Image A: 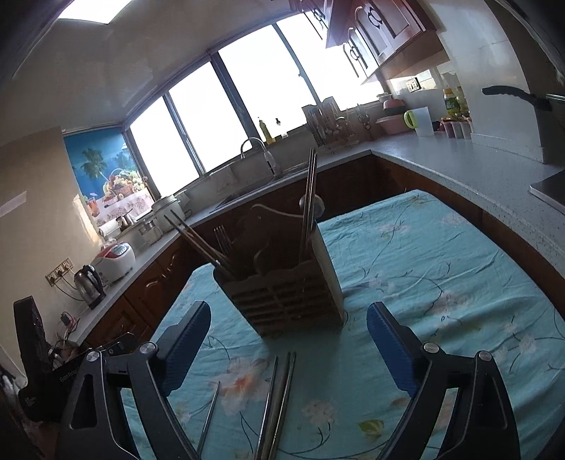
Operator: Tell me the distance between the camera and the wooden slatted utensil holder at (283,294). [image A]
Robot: Approximately 0.9 feet.
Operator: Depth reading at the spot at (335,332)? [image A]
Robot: Approximately 0.9 feet.
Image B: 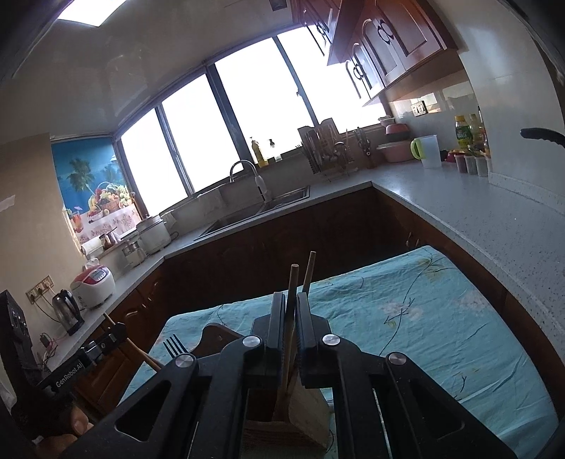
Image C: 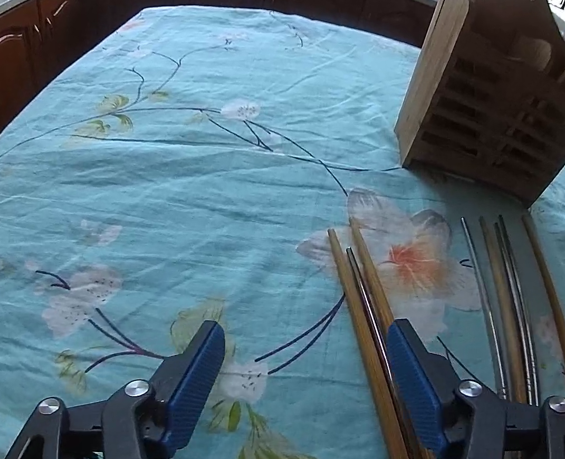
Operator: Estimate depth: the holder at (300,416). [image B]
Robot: Approximately 0.5 feet.
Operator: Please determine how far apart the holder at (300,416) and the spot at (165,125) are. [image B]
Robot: Approximately 7.7 feet.
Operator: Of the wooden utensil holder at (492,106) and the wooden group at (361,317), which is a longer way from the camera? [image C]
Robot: The wooden utensil holder.
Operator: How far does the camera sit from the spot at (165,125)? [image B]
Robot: Approximately 5.5 feet.
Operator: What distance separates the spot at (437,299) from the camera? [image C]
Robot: Approximately 0.5 feet.
